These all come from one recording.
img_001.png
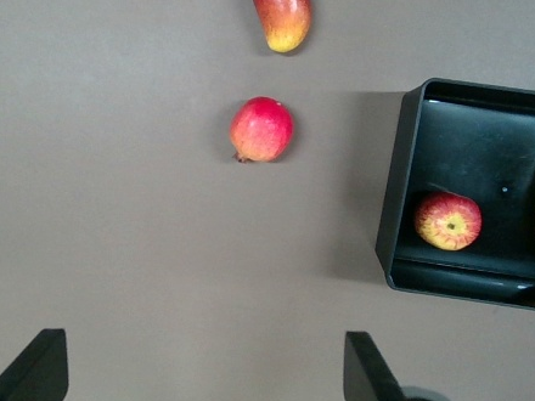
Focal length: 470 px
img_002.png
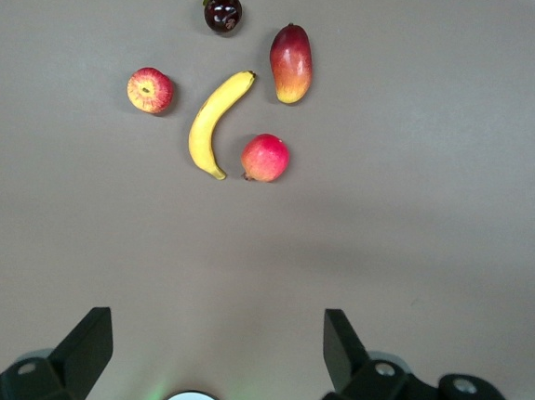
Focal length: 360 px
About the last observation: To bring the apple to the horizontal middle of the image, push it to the right.
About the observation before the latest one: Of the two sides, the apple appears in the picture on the right.
